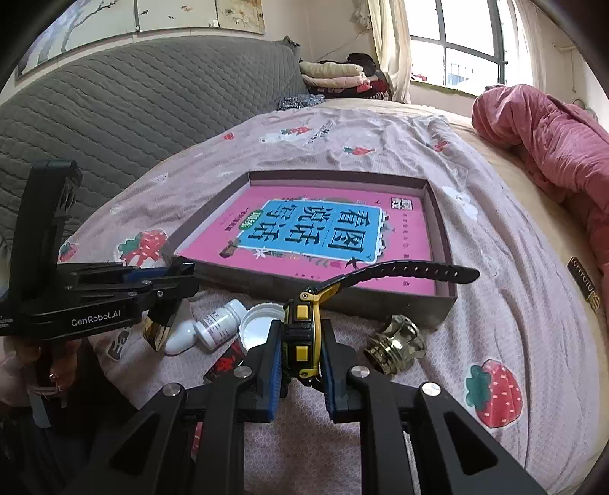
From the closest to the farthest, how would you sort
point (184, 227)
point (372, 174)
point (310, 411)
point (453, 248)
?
point (310, 411), point (453, 248), point (184, 227), point (372, 174)

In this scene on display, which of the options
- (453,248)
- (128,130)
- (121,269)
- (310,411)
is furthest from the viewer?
(128,130)

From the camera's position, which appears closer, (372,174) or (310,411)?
(310,411)

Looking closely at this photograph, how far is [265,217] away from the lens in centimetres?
31.3

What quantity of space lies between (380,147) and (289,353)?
54.5cm

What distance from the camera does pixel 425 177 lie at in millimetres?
353

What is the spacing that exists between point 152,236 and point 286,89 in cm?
149.4

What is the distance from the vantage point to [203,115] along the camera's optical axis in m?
0.77

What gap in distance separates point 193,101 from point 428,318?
104.6 cm

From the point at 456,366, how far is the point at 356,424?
3.51 inches

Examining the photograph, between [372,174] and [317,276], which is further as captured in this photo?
[372,174]

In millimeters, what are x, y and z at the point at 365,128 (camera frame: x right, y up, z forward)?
(192, 423, 609)

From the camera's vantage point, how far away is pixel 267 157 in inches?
19.94

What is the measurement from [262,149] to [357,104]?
1.03 meters

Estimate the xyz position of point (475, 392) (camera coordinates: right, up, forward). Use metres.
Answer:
(0.133, -0.097, 0.123)

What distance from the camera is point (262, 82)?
103.6cm

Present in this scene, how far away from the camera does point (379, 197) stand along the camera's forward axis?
0.32 m

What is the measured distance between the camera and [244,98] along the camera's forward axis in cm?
95.5

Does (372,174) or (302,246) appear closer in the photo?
(302,246)

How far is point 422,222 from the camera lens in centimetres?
26.2

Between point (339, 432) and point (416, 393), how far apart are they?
0.09 meters

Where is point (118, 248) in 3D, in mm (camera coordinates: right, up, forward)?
(-303, 30, 296)

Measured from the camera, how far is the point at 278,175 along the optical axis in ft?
1.22
